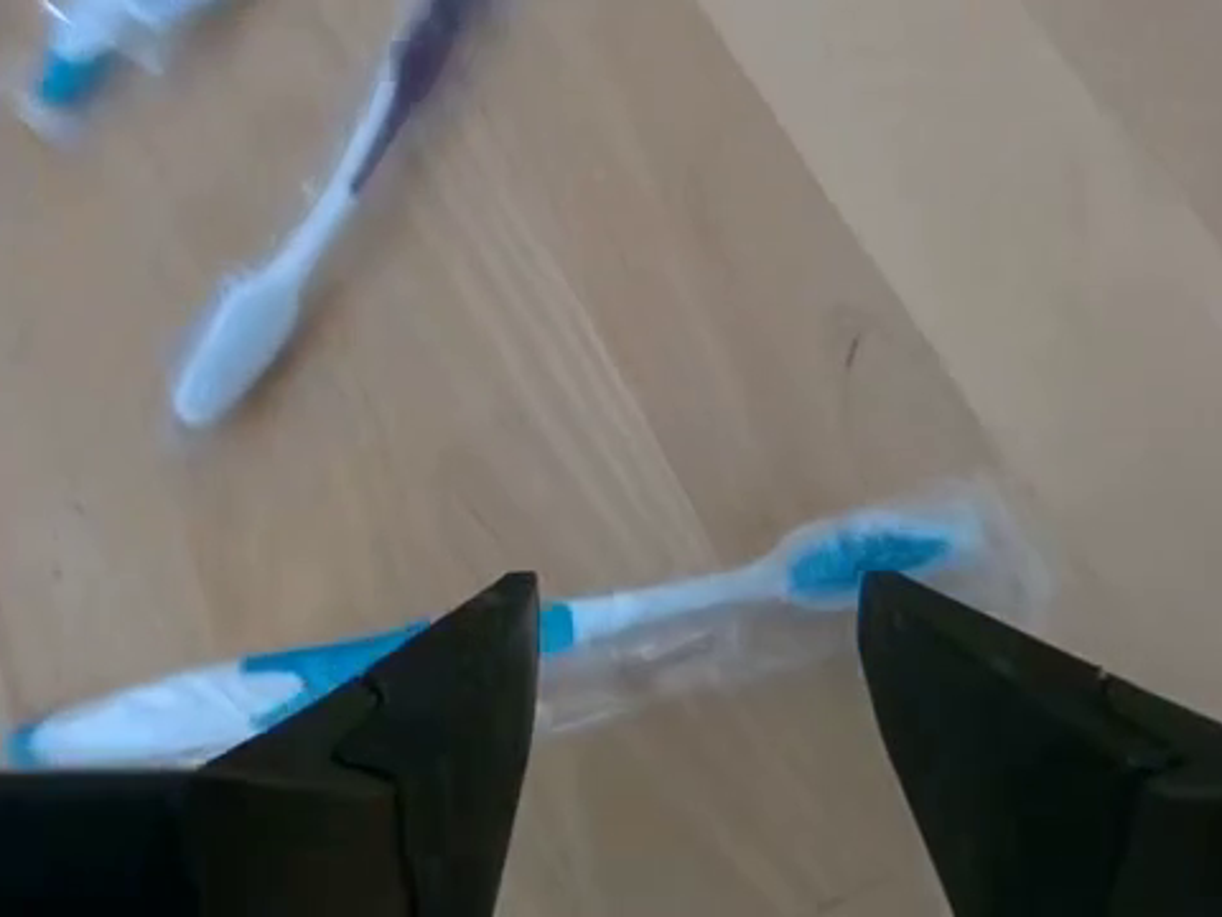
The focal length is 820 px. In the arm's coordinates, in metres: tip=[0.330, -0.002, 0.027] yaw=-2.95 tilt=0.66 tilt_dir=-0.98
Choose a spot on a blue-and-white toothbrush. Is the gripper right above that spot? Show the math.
Blue-and-white toothbrush: at (673, 599)
Spot straight below the gripper: (731, 613)
Error right in the picture ≈ -0.010 m
Error up in the picture ≈ 0.003 m
Picture right, in the arm's axes = (cos(yaw), sin(yaw)) = (cos(-2.95), sin(-2.95)) = (-0.982, -0.190)
Picture up, in the arm's axes = (-sin(yaw), cos(yaw)) = (0.190, -0.982)
Move = error right × picture right + error up × picture up = -0.010 × (-0.982, -0.190) + 0.003 × (0.190, -0.982) = (0.010, -0.001) m
Target = tip + move = (0.330, -0.002) + (0.010, -0.001) = (0.340, -0.003) m
Distance to move = √(0.010² + (-0.001)²) = 0.010 m
Lined up (within 0.02 m)? 0.010 < 0.02, so yes
